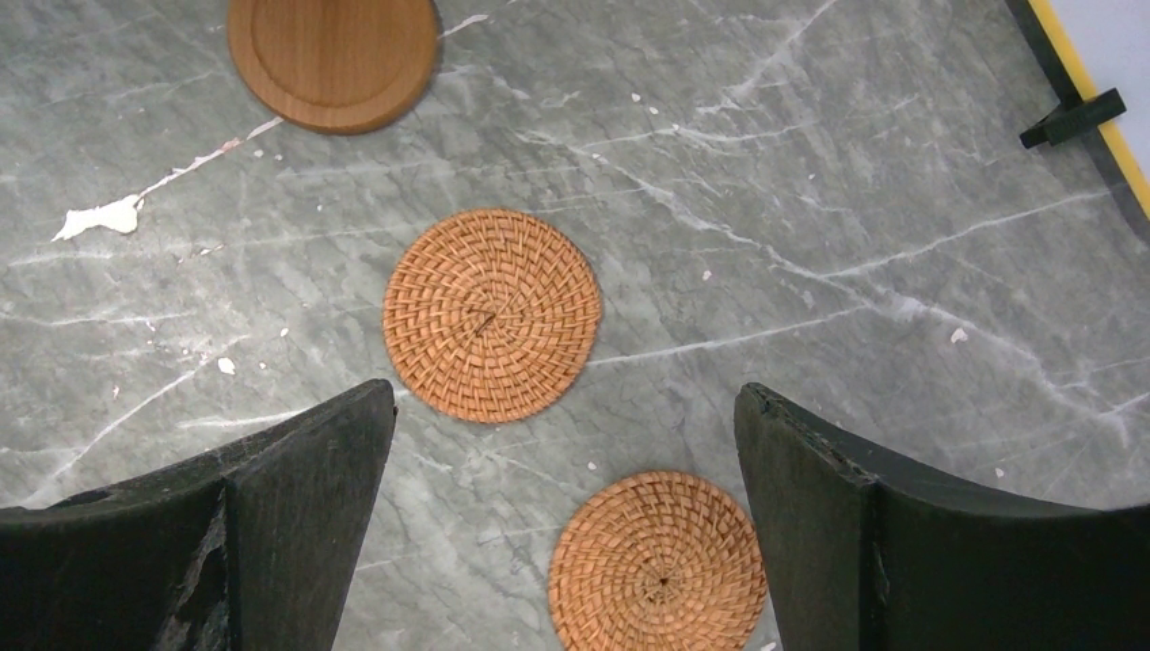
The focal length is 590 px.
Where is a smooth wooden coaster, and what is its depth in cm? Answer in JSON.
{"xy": [332, 57], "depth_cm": 26.3}
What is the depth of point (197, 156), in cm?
26.1
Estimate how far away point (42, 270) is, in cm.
25.2
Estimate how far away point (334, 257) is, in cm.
26.8
